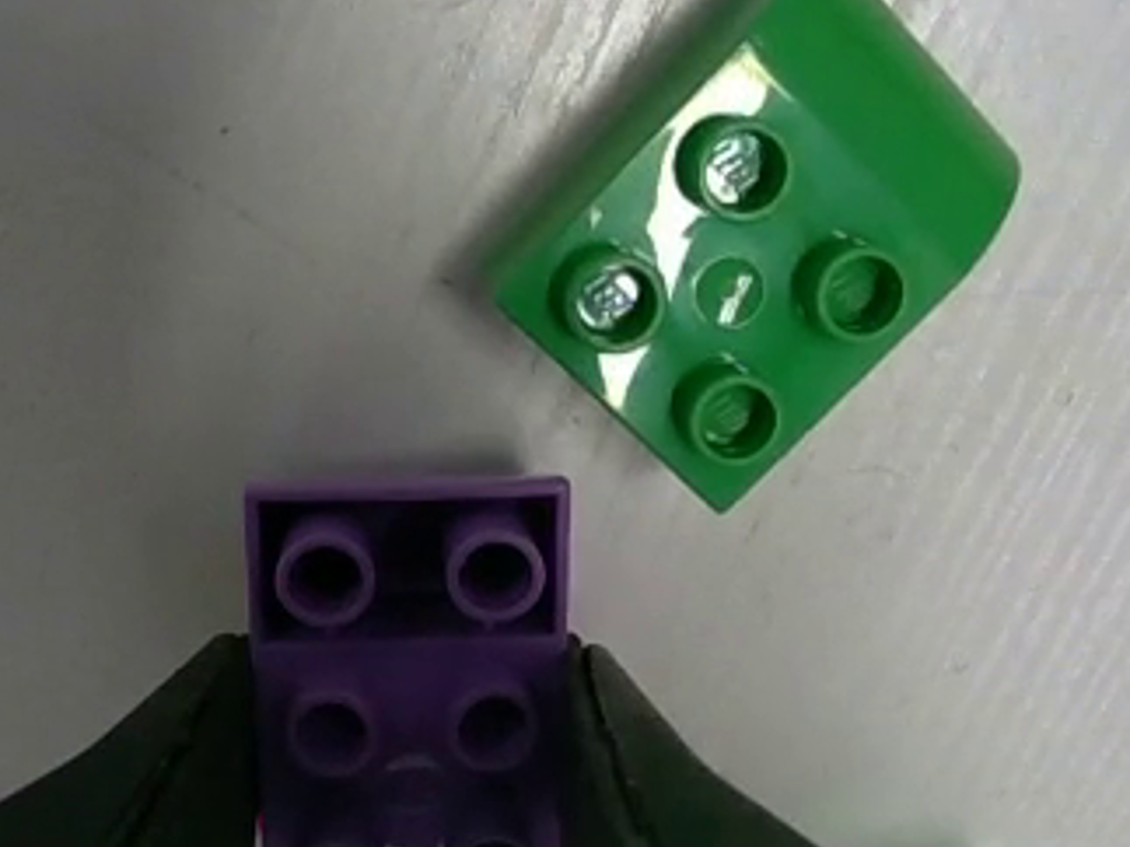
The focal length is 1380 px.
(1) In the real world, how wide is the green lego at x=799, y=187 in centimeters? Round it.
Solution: 4 centimetres.
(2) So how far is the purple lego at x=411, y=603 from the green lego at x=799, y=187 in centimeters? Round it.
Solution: 5 centimetres.
